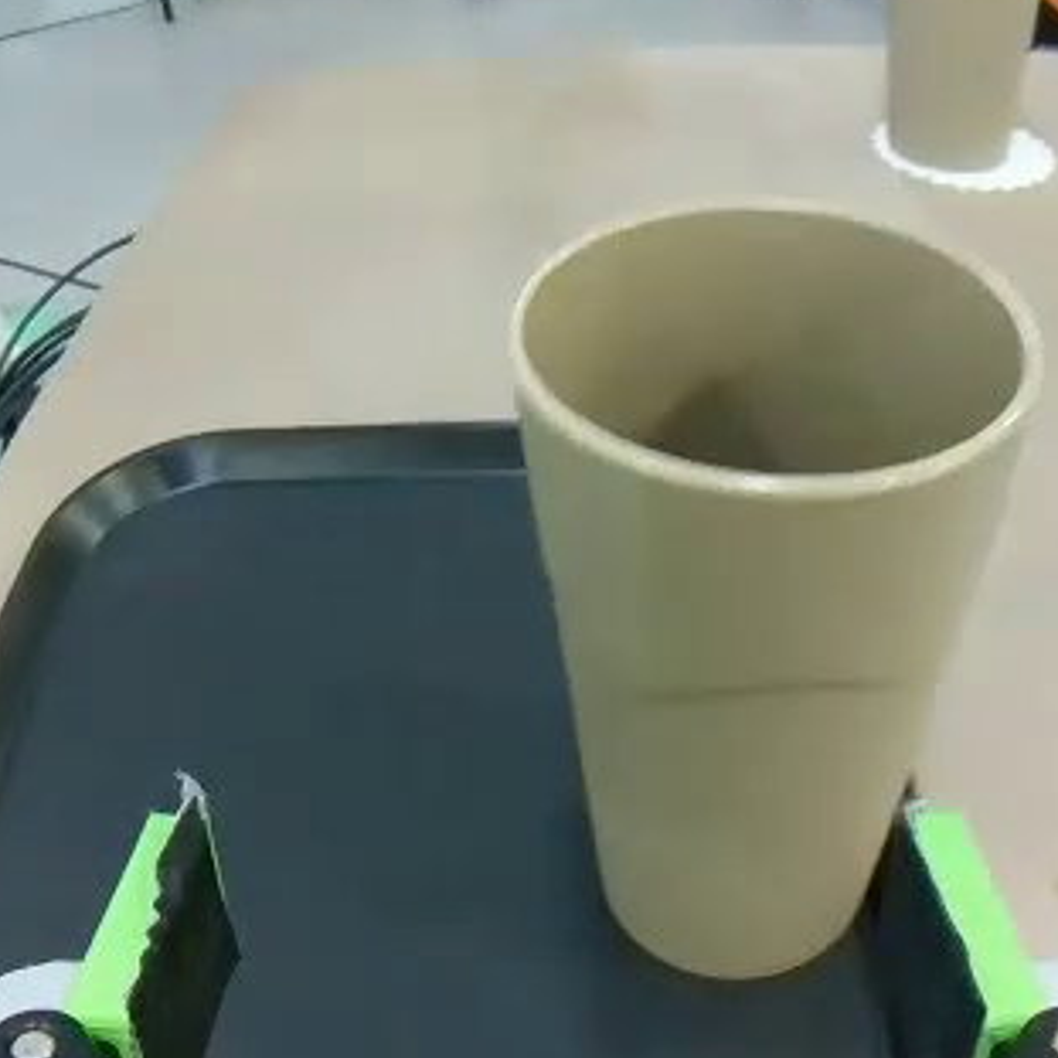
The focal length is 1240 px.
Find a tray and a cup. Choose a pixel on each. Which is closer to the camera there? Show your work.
Tray: pixel (290, 617), depth ≈ 36.7 cm
Cup: pixel (773, 396), depth ≈ 24.1 cm
Comparison: 24.1 < 36.7
Closer to the camera: cup
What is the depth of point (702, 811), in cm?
21.9
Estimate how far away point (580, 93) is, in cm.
68.7
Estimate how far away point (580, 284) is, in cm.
21.2
